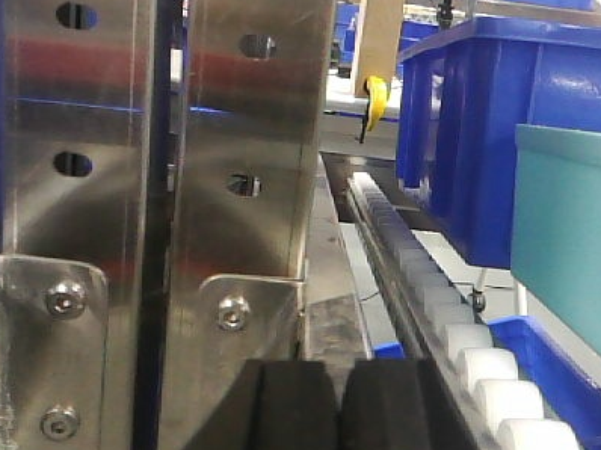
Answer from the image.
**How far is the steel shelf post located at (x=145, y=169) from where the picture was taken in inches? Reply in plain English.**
The picture puts the steel shelf post located at (x=145, y=169) at a depth of 10.0 inches.

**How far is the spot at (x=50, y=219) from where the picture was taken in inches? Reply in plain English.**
The picture puts the spot at (x=50, y=219) at a depth of 10.3 inches.

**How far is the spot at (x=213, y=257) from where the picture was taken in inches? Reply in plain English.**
The picture puts the spot at (x=213, y=257) at a depth of 10.7 inches.

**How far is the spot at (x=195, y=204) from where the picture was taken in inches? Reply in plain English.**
The picture puts the spot at (x=195, y=204) at a depth of 10.4 inches.

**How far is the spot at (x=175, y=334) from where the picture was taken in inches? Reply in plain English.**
The picture puts the spot at (x=175, y=334) at a depth of 11.1 inches.

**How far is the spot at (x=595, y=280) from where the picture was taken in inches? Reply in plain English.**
The picture puts the spot at (x=595, y=280) at a depth of 14.6 inches.

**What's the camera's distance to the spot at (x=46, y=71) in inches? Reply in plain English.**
Seen from the camera, the spot at (x=46, y=71) lies at a depth of 9.7 inches.

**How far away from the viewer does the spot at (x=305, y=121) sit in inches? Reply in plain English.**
Relative to the camera, the spot at (x=305, y=121) sits at a depth of 10.1 inches.

